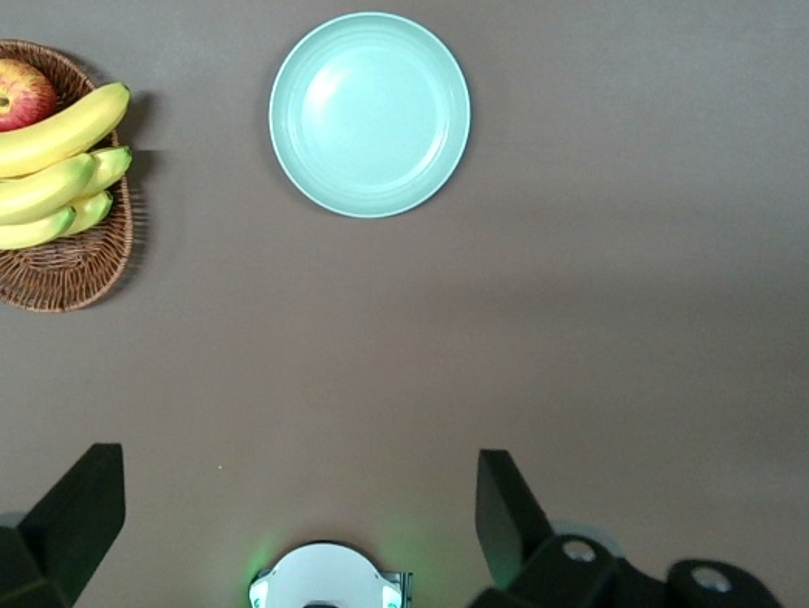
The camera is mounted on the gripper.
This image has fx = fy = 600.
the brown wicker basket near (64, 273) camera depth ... 0.661 m
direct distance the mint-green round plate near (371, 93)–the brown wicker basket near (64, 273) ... 0.386 m
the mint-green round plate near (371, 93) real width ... 0.197 m
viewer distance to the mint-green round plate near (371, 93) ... 0.610 m
